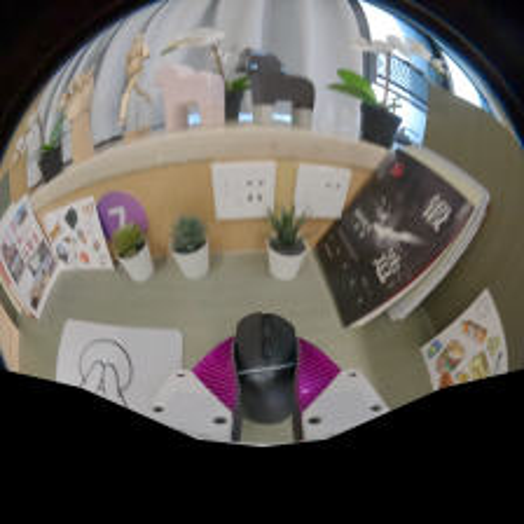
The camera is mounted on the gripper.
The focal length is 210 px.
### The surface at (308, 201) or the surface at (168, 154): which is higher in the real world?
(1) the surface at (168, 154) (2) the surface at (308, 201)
(1)

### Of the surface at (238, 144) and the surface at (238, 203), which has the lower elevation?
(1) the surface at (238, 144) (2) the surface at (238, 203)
(2)

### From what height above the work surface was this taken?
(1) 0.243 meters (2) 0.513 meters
(1)

